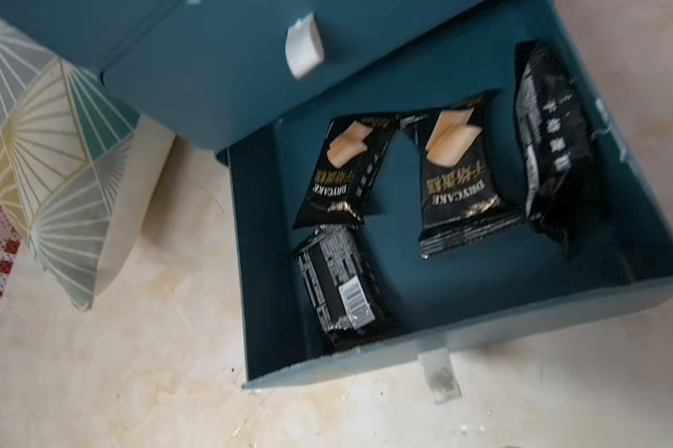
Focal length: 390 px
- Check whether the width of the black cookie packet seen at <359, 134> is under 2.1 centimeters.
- no
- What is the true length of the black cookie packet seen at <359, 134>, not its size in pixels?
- I make the black cookie packet seen at <359, 134> about 7.5 centimeters.
